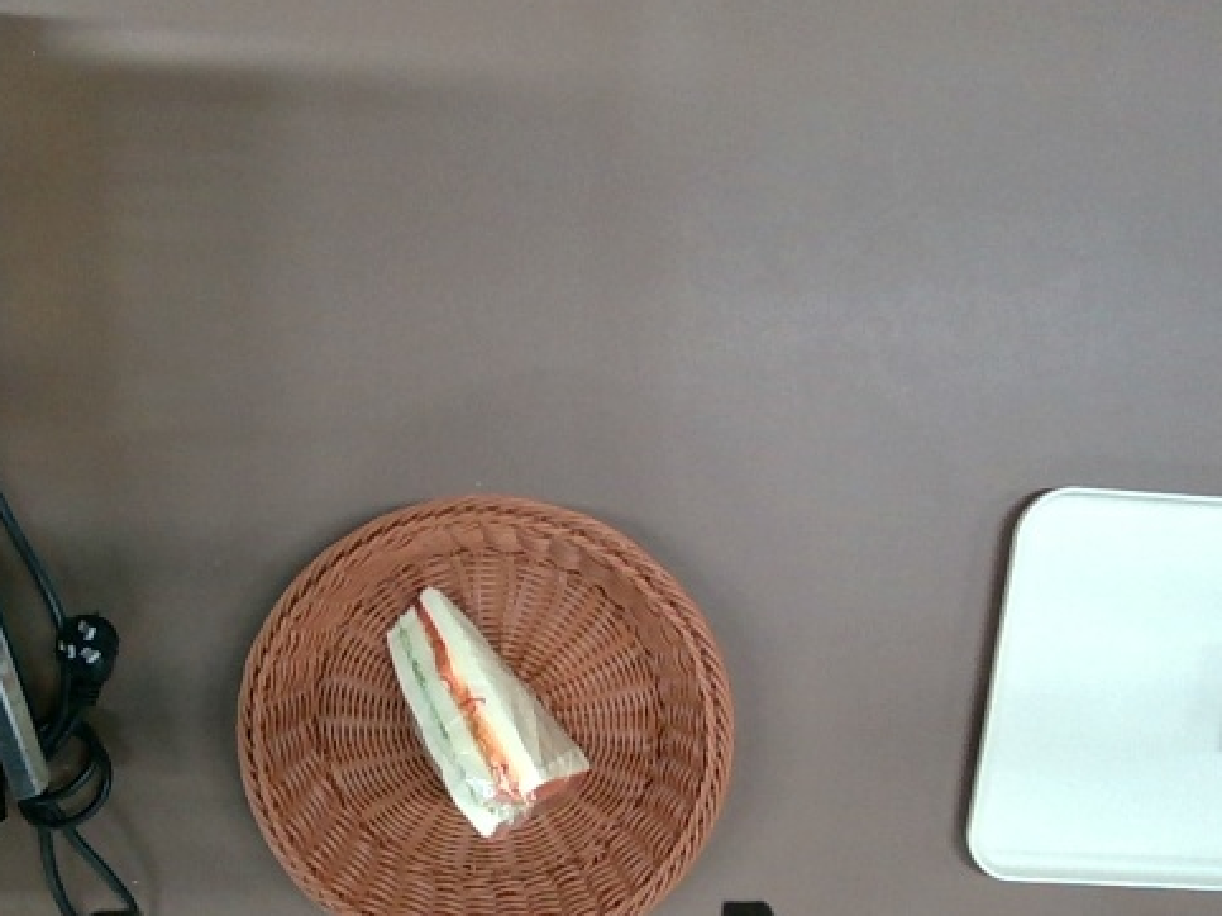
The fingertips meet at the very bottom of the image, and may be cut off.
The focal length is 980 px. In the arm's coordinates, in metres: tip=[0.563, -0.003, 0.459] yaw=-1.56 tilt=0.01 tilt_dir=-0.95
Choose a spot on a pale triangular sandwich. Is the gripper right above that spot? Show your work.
Pale triangular sandwich: pixel (484, 714)
Going straight down, the gripper lands at: (529, 562)
Offset right in the image ≈ -0.024 m
Offset up in the image ≈ -0.073 m
Image right, in the arm's axes = (cos(yaw), sin(yaw)) = (cos(-1.56), sin(-1.56)) = (0.011, -1.000)
Image up, in the arm's axes = (-sin(yaw), cos(yaw)) = (1.000, 0.011)
Move = offset right × image right + offset up × image up = -0.024 × (0.011, -1.000) + (-0.073) × (1.000, 0.011) = (-0.073, 0.023) m
Target = tip + move = (0.563, -0.003) + (-0.073, 0.023) = (0.490, 0.020) m
Length of the move = √((-0.073)² + 0.023²) = 0.077 m
Lined up (within 0.02 m)? 0.077 ≥ 0.02, so no
